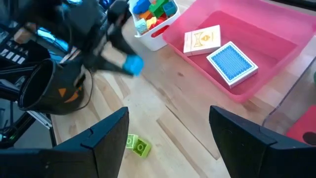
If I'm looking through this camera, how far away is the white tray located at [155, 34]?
Approx. 44.7 centimetres.

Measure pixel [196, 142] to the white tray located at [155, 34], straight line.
Approx. 29.7 centimetres.

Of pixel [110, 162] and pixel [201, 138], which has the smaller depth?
Pixel [110, 162].

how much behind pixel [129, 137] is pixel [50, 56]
Approx. 123.8 centimetres.

